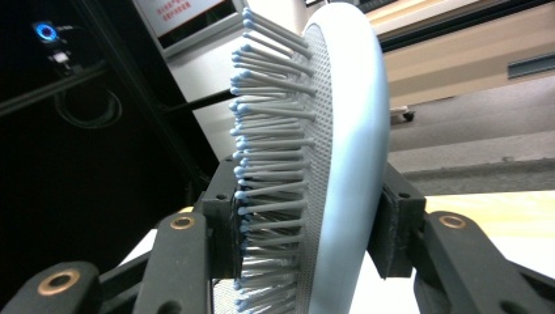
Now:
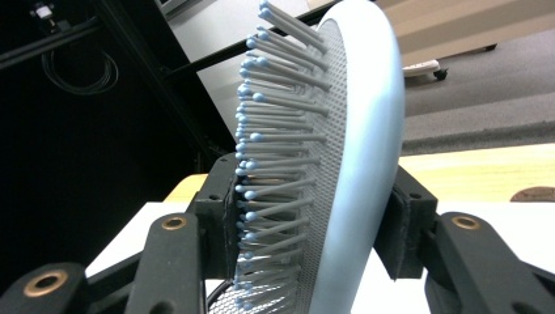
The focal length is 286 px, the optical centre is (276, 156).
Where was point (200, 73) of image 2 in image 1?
[196, 112]
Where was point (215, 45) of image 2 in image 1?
[210, 87]
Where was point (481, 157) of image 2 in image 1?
hidden
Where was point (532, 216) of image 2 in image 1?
hidden
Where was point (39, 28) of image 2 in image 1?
[55, 70]
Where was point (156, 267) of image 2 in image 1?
on the gripper
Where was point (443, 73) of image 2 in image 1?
[410, 115]
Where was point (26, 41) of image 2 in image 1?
[43, 82]
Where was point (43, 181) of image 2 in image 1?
[46, 206]
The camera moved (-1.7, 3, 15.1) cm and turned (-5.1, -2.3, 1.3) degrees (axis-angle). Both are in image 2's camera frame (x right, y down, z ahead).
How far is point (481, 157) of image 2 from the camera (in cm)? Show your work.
Same point in image 1: hidden, so can't triangulate
Depth ≈ 30.3 cm
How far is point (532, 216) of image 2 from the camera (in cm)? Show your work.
Same point in image 1: hidden, so can't triangulate
Depth ≈ 21.4 cm
